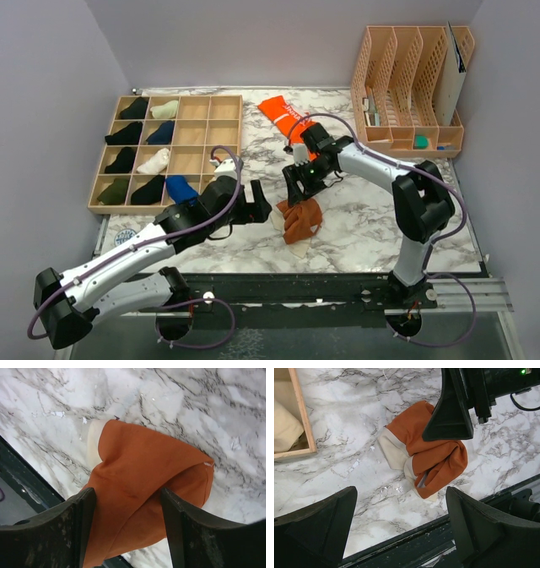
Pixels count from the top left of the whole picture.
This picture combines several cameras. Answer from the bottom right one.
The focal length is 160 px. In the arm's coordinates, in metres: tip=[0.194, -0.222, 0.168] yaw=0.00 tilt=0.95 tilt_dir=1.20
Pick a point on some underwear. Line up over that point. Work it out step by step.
Underwear: at (440, 459)
Spot straight below the gripper: (364, 480)
Offset right in the image ≈ 0.100 m
Offset up in the image ≈ 0.034 m
Image right, in the arm's axes = (cos(yaw), sin(yaw)) = (cos(0.00), sin(0.00)) = (1.000, 0.000)
Image up, in the arm's axes = (-sin(yaw), cos(yaw)) = (0.000, 1.000)
Move = offset right × image right + offset up × image up = 0.100 × (1.000, 0.000) + 0.034 × (0.000, 1.000) = (0.100, 0.034) m
New position = tip + move = (0.194, -0.222) + (0.100, 0.034) = (0.294, -0.188) m
Length of the move = √(0.100² + 0.034²) = 0.106 m
Lined up to begin with (within 0.02 m)? 0.106 ≥ 0.02, so no
